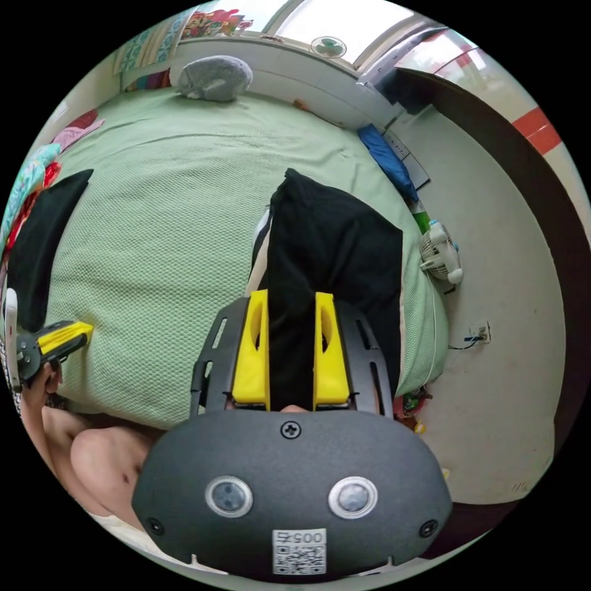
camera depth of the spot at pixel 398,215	551 mm.
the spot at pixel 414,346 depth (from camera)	381 mm.
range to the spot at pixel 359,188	494 mm.
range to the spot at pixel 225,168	302 mm.
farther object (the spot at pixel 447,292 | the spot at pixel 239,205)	The spot at pixel 447,292.
